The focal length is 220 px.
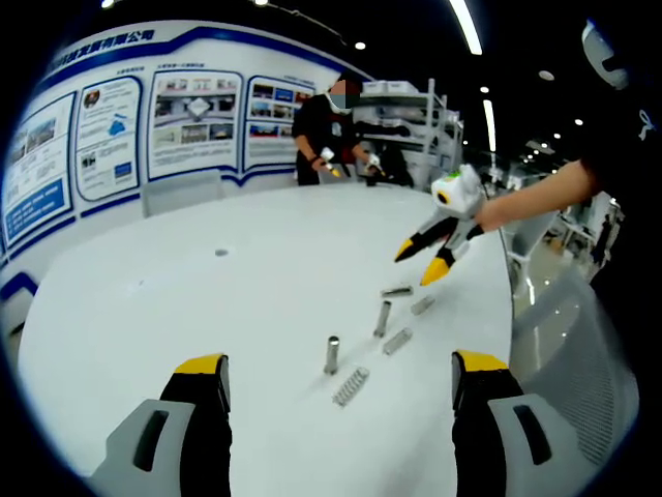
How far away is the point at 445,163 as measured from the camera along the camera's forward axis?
9.887 feet

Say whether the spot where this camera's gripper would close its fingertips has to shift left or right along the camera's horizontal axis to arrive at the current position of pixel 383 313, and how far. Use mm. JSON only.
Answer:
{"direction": "right", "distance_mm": 57}

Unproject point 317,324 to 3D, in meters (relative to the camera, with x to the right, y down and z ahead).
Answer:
(-0.029, 0.103, 0.308)

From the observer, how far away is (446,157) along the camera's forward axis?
9.665ft

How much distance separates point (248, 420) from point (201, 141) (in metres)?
2.239

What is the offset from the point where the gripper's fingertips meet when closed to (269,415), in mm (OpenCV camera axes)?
(-73, 108, 58)

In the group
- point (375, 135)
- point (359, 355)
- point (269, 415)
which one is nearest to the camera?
point (269, 415)

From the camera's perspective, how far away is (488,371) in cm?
7.1

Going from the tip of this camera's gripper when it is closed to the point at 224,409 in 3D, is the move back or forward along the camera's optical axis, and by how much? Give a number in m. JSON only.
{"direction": "back", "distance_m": 0.050}

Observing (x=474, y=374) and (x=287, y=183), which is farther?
(x=287, y=183)

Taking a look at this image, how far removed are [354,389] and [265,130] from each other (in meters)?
2.532

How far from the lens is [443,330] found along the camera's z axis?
0.304 meters

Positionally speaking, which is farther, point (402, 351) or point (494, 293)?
point (494, 293)

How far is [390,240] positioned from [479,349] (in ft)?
1.349

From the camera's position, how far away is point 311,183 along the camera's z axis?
1.564 meters

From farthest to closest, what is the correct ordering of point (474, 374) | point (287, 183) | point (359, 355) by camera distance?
1. point (287, 183)
2. point (359, 355)
3. point (474, 374)

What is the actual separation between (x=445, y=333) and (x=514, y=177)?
17.924 feet

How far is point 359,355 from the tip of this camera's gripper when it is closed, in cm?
16.5

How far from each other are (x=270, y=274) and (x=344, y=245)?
22.1 centimetres

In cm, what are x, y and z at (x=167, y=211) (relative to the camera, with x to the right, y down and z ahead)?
(-77.2, -19.1, 76.7)

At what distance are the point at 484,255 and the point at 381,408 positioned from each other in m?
0.611

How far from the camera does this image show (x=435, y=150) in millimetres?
2444

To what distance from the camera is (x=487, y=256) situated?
0.586 metres

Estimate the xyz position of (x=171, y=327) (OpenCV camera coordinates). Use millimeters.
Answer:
(-251, 112, 250)

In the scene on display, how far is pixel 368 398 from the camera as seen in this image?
205 millimetres

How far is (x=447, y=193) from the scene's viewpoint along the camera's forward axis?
0.999 feet

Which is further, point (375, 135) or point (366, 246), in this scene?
point (375, 135)
